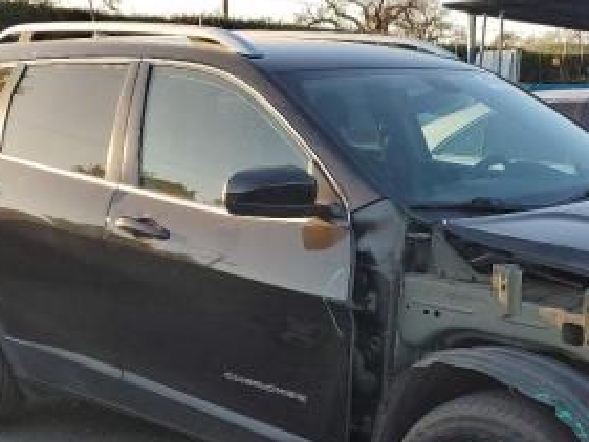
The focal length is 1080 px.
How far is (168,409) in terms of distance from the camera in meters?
4.26

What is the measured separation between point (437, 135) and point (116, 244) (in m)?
1.32

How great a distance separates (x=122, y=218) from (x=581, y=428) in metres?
2.10

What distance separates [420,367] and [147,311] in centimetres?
133

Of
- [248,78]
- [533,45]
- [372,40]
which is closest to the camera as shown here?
[248,78]

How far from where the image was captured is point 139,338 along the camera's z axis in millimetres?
4298

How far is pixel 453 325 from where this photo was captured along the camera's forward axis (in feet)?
10.9

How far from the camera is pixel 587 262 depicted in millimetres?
3087

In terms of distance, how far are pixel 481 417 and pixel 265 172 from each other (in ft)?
3.49

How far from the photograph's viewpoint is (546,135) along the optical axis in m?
4.41

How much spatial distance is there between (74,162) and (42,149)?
0.81 feet

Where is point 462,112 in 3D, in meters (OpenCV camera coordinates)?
(0.66, -0.43, 4.26)

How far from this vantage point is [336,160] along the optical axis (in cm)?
367

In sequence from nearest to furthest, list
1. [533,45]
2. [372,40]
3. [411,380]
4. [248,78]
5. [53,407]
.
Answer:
[411,380] < [248,78] < [372,40] < [53,407] < [533,45]

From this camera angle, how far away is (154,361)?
425 centimetres

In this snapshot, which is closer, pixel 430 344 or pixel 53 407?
pixel 430 344

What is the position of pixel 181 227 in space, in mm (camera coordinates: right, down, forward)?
(-413, 27, 4069)

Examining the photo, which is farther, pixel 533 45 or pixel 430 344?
pixel 533 45

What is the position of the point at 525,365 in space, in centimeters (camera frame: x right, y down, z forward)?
(67, 42, 307)

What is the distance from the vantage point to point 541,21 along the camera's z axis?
27515mm

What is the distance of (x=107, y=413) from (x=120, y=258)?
1.54 meters

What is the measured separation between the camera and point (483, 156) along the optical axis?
13.2 ft

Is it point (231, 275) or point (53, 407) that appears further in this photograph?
point (53, 407)
